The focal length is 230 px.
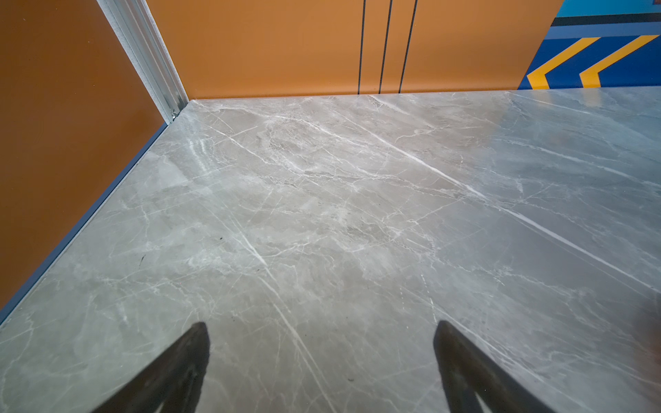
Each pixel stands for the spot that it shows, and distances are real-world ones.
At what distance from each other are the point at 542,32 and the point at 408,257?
417 millimetres

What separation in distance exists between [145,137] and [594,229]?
57.3 centimetres

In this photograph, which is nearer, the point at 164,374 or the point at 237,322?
the point at 164,374

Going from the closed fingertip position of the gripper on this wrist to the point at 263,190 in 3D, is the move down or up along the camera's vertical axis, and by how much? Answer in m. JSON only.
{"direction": "up", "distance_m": 0.063}

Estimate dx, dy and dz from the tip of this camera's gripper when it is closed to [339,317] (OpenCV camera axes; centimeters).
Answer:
(1.3, 2.5, 6.9)

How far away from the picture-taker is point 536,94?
1.154ft

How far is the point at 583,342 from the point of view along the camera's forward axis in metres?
0.15

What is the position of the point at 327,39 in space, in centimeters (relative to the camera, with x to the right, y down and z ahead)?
(0.9, -24.2, 36.7)

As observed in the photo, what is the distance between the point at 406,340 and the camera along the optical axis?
0.15 meters

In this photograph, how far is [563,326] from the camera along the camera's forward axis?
0.502 ft

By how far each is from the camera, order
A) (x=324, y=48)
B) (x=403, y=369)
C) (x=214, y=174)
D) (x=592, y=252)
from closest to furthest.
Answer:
(x=403, y=369)
(x=592, y=252)
(x=214, y=174)
(x=324, y=48)

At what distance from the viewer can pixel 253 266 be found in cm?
19.2

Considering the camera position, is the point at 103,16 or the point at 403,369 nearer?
the point at 403,369

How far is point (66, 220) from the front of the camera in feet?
0.89

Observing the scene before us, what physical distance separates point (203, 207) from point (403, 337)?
0.21 metres

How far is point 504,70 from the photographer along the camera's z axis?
387 mm

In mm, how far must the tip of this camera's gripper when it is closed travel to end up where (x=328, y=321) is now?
73

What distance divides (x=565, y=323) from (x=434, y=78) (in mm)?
372

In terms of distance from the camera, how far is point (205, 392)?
0.14 metres

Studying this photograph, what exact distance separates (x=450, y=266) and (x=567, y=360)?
0.08 meters

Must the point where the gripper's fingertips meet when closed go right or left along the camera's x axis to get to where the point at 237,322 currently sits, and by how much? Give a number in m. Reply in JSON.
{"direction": "left", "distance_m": 0.059}

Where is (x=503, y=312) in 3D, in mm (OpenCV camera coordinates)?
(126, 71, 160)

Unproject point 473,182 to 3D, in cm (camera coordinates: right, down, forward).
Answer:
(15.8, -2.0, 24.1)

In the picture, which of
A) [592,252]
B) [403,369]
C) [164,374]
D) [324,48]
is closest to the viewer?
[164,374]

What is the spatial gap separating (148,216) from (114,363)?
123mm

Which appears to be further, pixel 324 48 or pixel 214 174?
pixel 324 48

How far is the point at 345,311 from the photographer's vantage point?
16.6 cm
